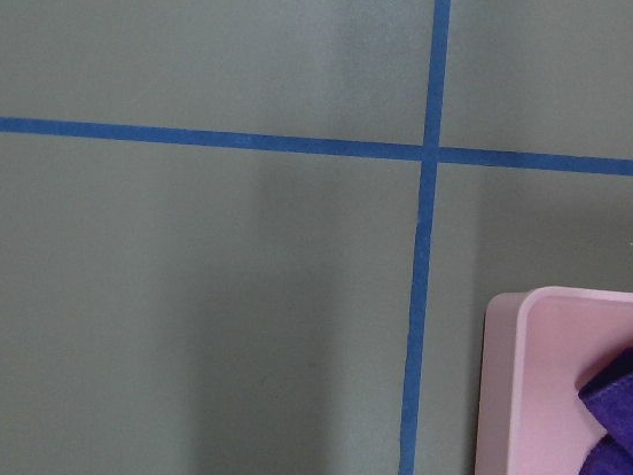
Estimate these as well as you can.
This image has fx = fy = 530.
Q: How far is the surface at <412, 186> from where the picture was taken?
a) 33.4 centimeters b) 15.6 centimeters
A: a)
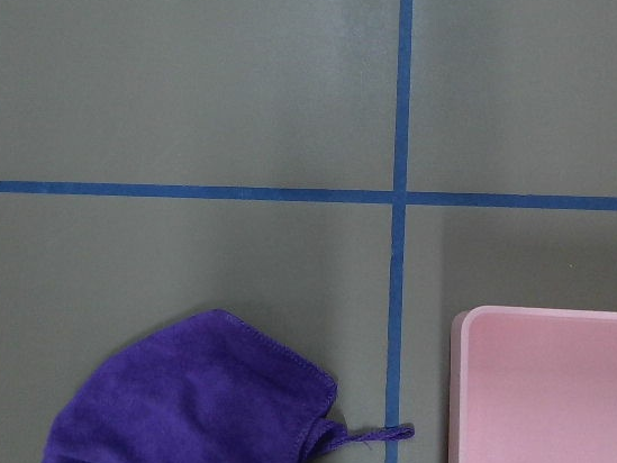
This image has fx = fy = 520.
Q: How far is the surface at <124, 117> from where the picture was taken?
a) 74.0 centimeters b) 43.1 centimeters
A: b)
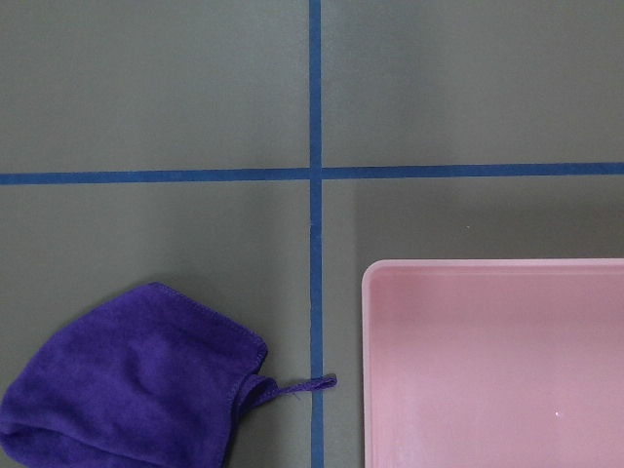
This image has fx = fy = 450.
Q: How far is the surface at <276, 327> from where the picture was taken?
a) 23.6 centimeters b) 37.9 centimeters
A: b)
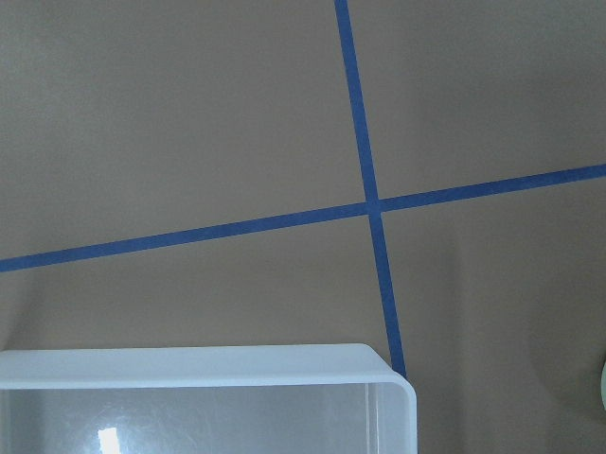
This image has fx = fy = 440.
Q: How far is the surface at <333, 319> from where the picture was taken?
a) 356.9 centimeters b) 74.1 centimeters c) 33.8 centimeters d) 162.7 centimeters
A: c)
